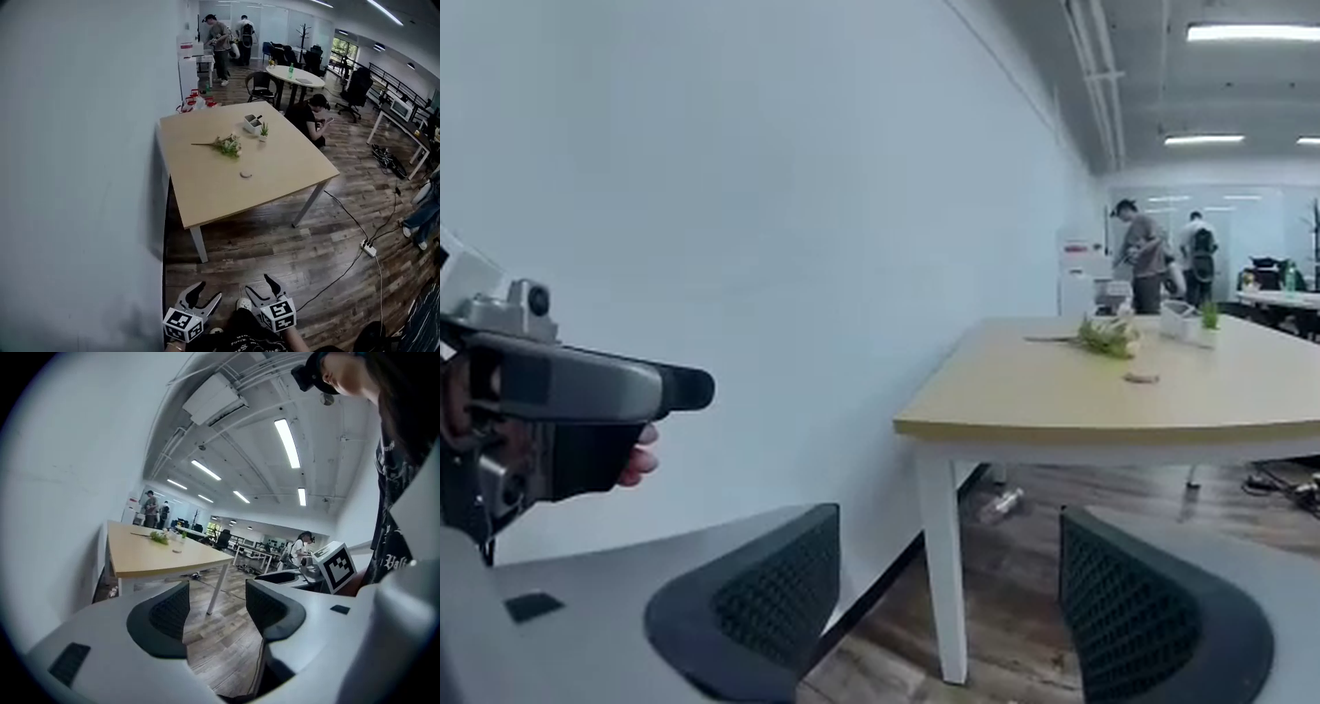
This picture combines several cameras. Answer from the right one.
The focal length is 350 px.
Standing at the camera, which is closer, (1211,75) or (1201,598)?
(1201,598)

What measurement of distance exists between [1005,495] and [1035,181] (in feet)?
6.596

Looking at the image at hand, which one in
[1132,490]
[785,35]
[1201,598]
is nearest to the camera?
[1201,598]

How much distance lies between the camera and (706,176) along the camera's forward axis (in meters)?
0.562

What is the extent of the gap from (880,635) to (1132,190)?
18.715ft

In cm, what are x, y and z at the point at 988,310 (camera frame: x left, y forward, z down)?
(-49.5, 153.5, -19.1)

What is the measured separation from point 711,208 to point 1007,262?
1498mm

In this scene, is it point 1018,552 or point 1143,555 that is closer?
point 1143,555

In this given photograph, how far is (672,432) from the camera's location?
1.826 feet

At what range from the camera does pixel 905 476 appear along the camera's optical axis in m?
1.087

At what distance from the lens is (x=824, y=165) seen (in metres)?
0.756

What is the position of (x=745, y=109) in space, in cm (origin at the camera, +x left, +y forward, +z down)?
(27.8, 59.3, -46.7)

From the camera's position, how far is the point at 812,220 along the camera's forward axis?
0.753m

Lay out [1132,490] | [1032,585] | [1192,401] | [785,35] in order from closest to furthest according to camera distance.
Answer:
1. [1192,401]
2. [785,35]
3. [1032,585]
4. [1132,490]

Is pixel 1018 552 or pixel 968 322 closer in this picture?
pixel 1018 552

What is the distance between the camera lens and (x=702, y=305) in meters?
0.588

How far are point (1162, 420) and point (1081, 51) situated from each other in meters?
3.352

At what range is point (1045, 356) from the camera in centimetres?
73.9

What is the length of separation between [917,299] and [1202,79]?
199.85 inches

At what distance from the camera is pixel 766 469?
703mm

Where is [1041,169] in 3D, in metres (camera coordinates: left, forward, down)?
(-1.175, 2.229, -1.378)

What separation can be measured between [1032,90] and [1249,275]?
217.7 cm

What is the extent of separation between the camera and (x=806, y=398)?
2.542ft
